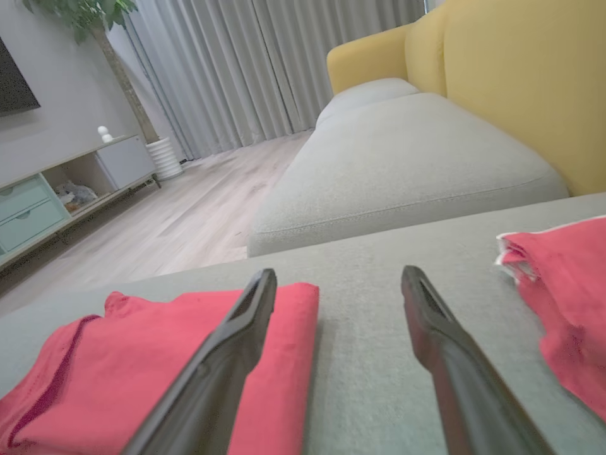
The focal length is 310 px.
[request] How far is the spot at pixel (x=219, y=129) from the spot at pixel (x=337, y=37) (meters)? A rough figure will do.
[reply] It comes to 1.60 m.
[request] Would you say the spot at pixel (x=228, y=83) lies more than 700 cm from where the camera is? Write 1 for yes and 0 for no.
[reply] 0
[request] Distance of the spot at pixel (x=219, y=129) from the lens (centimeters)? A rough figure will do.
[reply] I'd estimate 376 cm.
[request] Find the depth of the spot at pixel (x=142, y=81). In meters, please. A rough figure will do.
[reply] Roughly 3.57 m.
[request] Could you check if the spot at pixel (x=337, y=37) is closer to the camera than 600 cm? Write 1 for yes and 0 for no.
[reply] 1
